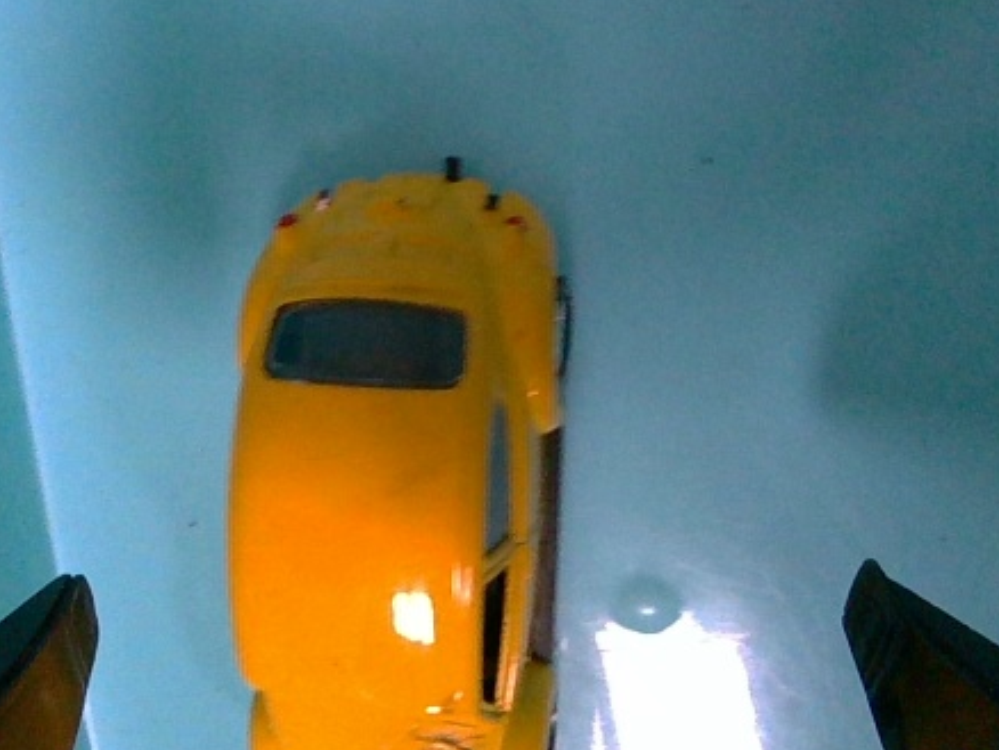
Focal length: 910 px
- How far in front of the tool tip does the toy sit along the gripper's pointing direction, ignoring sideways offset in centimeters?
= 0.6
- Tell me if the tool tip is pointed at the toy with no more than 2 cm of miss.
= yes
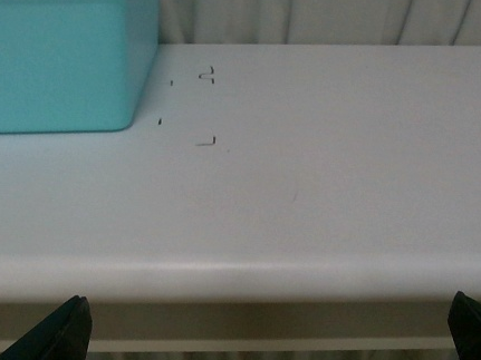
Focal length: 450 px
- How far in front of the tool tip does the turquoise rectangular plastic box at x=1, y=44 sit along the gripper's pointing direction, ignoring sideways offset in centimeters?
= 25.1
